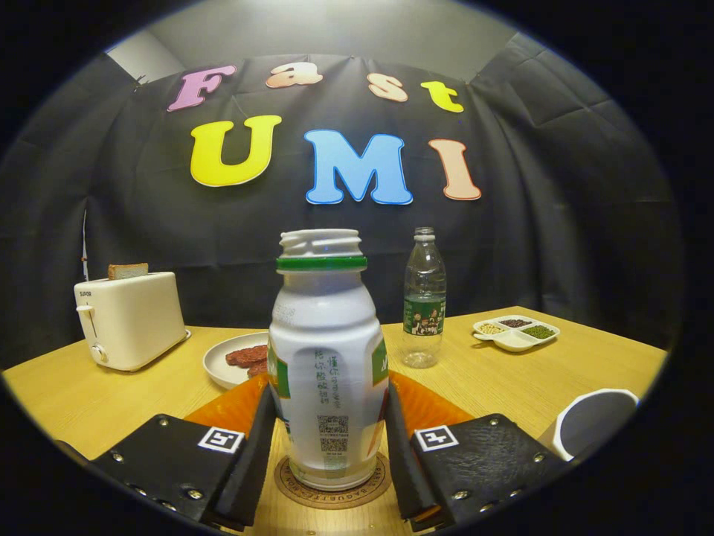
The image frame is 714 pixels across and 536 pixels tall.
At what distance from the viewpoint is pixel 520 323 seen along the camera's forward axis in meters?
0.434

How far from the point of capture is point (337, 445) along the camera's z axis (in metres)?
0.087

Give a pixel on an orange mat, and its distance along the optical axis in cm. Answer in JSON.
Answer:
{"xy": [229, 409], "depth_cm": 7.8}

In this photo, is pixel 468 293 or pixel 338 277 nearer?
pixel 338 277

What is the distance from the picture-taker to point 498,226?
71.7 centimetres

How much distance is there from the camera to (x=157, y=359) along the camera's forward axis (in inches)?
9.79

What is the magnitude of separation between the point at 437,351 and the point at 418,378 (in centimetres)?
6.0

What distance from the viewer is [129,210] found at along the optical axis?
466 mm

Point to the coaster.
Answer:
(334,499)

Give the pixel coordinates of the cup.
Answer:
[593,420]

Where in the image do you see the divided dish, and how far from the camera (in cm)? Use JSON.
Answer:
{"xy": [515, 333], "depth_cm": 38.1}

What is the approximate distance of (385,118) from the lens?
65.5 centimetres

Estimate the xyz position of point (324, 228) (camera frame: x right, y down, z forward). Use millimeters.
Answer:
(-82, -119, 620)

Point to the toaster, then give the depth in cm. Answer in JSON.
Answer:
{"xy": [129, 320], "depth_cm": 20.4}

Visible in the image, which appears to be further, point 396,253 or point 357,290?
point 396,253

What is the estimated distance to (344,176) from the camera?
62.9 centimetres

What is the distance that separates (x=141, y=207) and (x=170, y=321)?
0.483 metres

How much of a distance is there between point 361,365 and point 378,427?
0.054 m

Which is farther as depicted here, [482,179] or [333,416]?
[482,179]

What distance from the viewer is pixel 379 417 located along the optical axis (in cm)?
9.9

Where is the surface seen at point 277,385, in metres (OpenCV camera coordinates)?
(-0.033, 0.058, 0.089)

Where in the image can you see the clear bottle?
(424,298)

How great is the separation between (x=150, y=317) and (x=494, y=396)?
468mm
